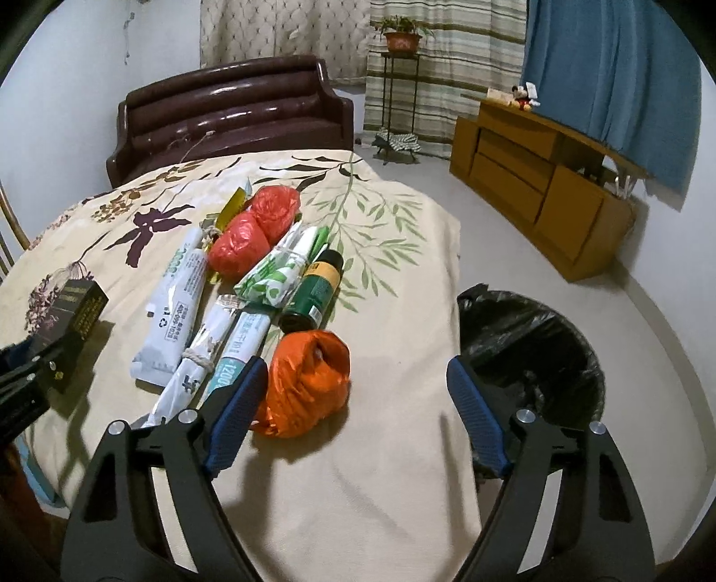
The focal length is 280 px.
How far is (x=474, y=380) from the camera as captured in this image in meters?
0.09

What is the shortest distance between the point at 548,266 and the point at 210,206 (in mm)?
1462

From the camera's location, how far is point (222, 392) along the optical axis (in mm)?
81

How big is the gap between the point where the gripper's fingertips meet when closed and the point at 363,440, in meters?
0.04

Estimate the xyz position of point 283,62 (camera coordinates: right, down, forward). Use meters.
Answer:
(-0.644, -1.962, 1.725)

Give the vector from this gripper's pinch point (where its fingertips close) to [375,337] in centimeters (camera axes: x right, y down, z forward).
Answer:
(0.9, -0.8, 3.2)

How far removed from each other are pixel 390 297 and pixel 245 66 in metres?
2.54

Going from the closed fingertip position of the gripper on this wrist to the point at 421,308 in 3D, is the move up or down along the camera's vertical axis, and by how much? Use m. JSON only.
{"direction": "up", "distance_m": 0.024}

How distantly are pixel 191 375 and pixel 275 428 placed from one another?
2.51 inches

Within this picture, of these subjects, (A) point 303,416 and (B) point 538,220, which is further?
(B) point 538,220

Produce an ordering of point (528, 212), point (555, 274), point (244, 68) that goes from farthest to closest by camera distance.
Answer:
point (244, 68) > point (528, 212) > point (555, 274)

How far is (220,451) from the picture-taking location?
0.06 metres

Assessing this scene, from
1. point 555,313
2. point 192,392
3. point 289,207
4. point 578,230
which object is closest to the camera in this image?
point 192,392

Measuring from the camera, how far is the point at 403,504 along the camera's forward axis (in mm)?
95

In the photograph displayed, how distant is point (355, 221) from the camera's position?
9.99 inches

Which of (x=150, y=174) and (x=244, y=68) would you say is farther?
(x=244, y=68)

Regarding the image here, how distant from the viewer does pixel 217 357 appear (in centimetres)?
14.8

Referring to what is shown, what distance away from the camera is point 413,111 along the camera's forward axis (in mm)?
1952

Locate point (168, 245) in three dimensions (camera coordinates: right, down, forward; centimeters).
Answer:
(-19.3, -4.5, 22.9)

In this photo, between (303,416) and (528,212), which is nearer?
(303,416)

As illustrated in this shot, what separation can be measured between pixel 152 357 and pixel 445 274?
0.705 feet

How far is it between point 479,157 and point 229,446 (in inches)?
77.42

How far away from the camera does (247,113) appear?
1773 mm

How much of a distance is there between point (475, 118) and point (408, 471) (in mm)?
2492

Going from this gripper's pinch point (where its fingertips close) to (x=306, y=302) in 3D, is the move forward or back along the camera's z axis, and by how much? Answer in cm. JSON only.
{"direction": "forward", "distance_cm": 2.4}

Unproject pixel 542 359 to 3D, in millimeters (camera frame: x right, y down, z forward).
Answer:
(263, 100, 321)

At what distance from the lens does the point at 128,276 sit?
0.645 feet
